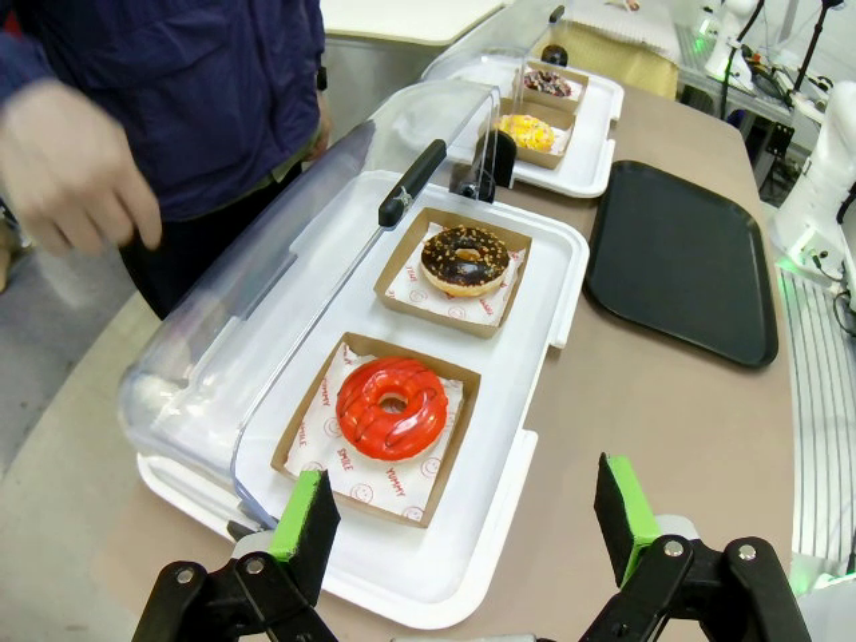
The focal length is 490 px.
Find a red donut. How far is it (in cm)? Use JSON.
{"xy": [388, 435], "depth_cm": 36.7}
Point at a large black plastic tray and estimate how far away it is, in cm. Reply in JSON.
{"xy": [676, 266], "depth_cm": 56.4}
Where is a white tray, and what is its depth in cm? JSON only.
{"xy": [423, 578], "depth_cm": 33.1}
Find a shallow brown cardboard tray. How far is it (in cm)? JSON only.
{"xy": [361, 344], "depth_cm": 43.2}
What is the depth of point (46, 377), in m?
1.338
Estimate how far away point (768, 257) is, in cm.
59.1
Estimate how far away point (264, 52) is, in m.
0.499
